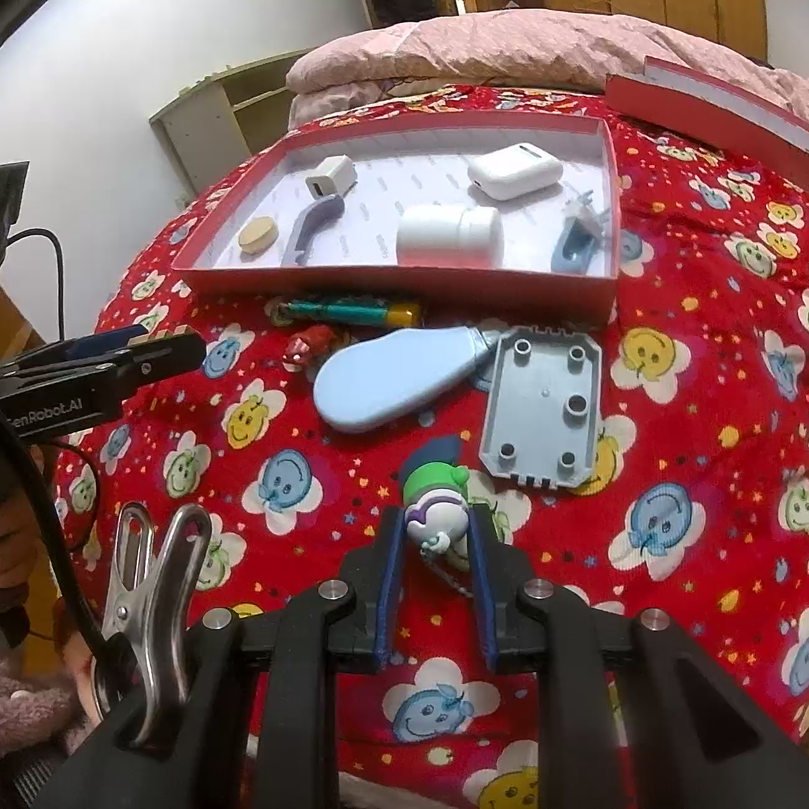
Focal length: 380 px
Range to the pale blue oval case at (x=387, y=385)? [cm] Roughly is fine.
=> 16cm
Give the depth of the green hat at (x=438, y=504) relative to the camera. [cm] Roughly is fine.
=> 11cm
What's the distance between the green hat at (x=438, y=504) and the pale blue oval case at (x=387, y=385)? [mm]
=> 63mm
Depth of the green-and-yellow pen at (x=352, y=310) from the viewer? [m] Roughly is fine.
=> 0.17m
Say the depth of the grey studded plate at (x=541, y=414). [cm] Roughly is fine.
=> 15cm
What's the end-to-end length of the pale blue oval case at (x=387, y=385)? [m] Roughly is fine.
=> 0.08m
